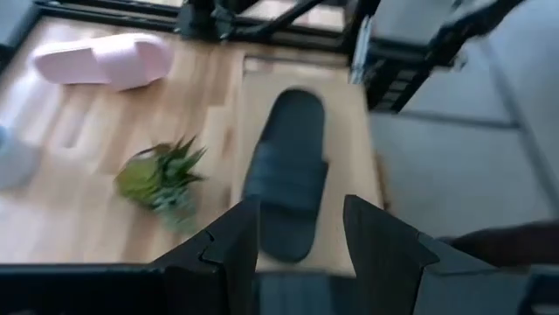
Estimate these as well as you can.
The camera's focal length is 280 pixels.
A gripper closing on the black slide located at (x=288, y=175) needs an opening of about 0.088 m.
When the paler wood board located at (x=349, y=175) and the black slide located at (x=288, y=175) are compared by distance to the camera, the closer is the black slide.
